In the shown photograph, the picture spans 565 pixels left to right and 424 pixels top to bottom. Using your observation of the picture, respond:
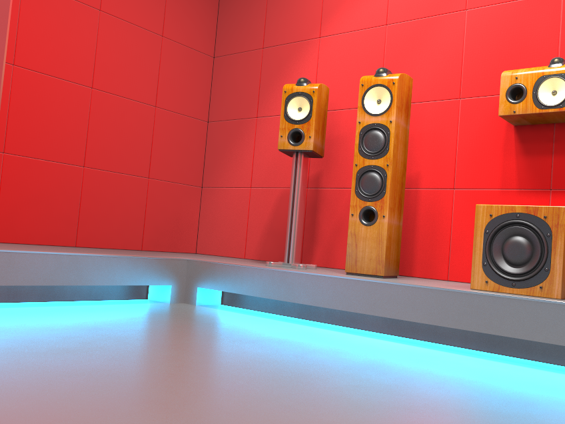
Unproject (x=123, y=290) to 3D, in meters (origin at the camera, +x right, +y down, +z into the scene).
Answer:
(-0.87, 0.43, 3.24)

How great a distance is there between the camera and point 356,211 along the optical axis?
2.93 meters

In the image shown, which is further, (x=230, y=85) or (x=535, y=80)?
(x=230, y=85)

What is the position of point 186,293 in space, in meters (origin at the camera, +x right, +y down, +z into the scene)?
(-0.53, 0.45, 3.31)

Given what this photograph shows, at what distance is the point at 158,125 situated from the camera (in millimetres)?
4145

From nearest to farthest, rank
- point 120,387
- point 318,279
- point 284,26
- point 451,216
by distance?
point 120,387 → point 318,279 → point 451,216 → point 284,26

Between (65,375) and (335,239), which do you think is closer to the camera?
(65,375)

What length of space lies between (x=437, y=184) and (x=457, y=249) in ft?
1.24

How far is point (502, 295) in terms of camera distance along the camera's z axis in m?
2.21

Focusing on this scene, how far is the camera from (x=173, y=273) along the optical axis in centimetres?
325

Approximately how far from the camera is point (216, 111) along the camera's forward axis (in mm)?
4453

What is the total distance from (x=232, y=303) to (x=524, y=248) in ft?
5.41

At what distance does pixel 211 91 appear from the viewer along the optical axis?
14.8 feet

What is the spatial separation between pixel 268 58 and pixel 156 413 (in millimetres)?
3293

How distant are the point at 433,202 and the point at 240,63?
188 cm

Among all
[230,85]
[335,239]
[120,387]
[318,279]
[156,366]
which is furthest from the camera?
[230,85]

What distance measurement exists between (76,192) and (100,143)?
0.35 metres

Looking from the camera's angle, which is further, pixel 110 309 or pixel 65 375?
pixel 110 309

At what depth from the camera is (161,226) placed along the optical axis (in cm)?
419

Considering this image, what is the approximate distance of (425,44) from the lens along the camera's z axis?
3.40 meters

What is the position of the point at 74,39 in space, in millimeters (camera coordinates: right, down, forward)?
(-1267, -1056, 3633)

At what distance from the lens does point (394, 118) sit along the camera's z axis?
113 inches

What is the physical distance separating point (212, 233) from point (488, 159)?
6.83 feet
